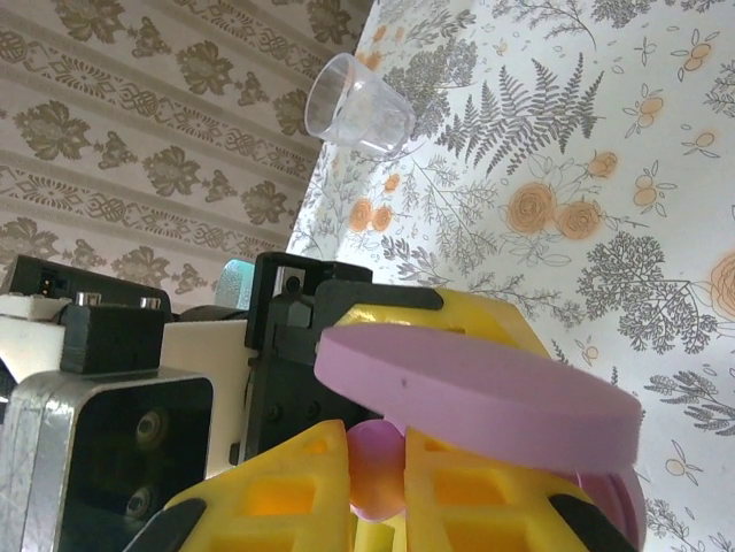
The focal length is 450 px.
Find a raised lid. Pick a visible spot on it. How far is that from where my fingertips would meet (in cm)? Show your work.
Where the fingertips would meet: pixel (376, 446), depth: about 9.3 cm
Raised lid: pixel (471, 391), depth: about 6.1 cm
Forward = object depth - fingertip depth = 6.1 - 9.3 = -3.2 cm
Right of the fingertips: about 1.2 cm
Down from the fingertips: about -2.0 cm
Distance = sqrt(forward^2 + right^2 + down^2) = sqrt((-3.2)^2 + 1.2^2 + (-2.0)^2) = 4.0 cm
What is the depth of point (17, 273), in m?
0.172
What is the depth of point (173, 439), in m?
0.109
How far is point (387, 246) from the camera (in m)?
0.461
